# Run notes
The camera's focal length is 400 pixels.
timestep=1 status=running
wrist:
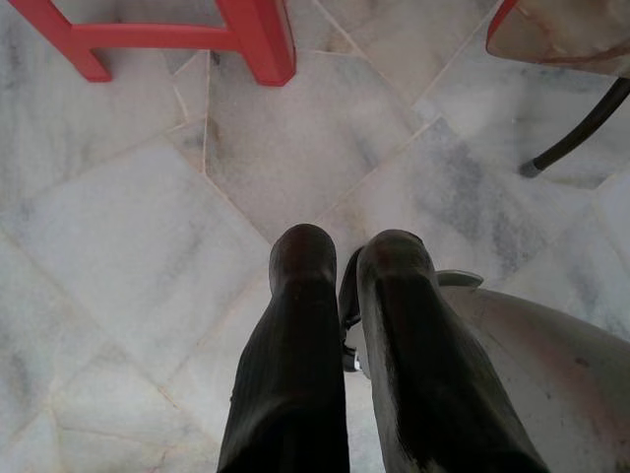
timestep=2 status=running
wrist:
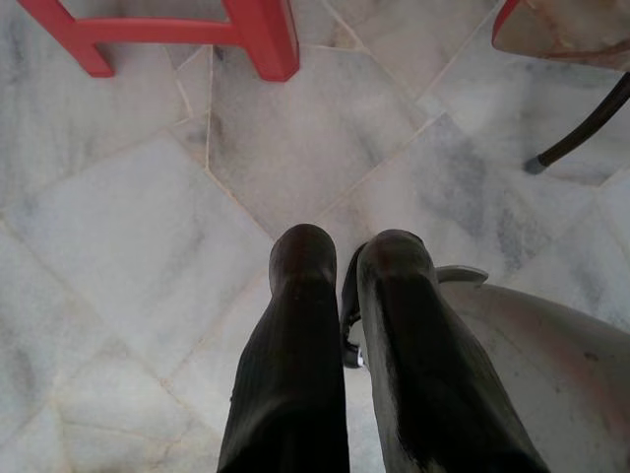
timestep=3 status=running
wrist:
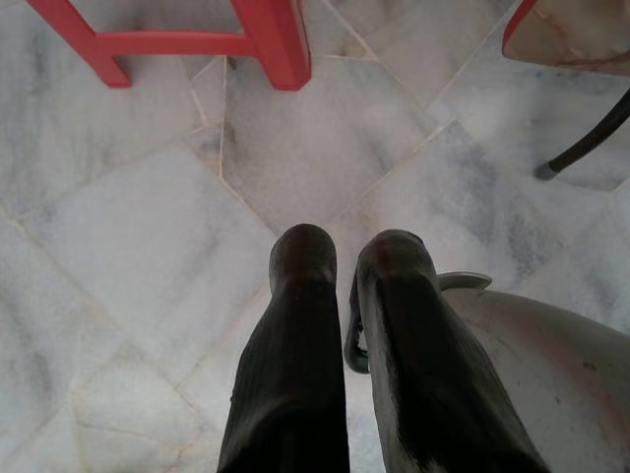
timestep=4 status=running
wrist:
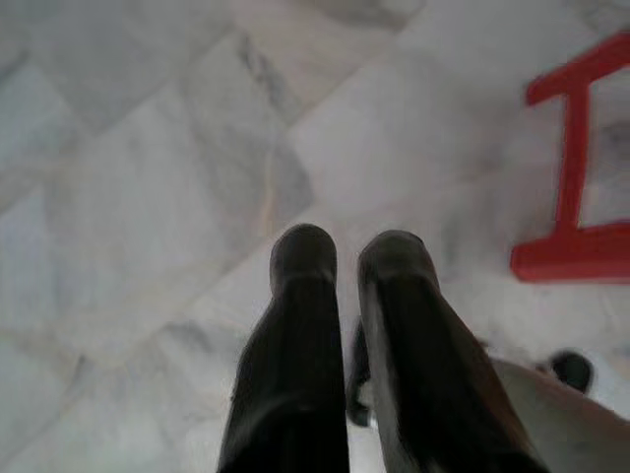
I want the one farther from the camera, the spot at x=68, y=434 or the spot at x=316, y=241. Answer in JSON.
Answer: {"value": "spot at x=68, y=434"}
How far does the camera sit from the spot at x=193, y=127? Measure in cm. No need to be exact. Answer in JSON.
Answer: {"value_cm": 69}
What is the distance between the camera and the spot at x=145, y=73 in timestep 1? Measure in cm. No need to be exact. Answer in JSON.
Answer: {"value_cm": 63}
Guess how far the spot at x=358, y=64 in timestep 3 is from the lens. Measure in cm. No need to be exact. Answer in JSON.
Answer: {"value_cm": 65}
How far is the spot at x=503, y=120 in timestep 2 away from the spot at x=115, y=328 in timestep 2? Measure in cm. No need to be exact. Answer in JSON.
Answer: {"value_cm": 71}
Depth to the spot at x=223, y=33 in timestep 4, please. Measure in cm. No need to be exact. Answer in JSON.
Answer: {"value_cm": 70}
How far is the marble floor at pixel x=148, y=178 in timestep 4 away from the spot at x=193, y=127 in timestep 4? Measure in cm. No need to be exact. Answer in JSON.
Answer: {"value_cm": 12}
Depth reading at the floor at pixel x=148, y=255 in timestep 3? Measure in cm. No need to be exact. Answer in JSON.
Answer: {"value_cm": 65}
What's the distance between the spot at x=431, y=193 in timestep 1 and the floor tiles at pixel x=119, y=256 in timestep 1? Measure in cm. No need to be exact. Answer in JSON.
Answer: {"value_cm": 51}
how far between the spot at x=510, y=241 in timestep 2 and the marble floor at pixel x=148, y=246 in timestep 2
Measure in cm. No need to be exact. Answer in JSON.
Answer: {"value_cm": 58}
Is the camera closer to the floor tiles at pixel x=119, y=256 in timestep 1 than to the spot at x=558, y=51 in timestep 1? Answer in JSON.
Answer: {"value": false}
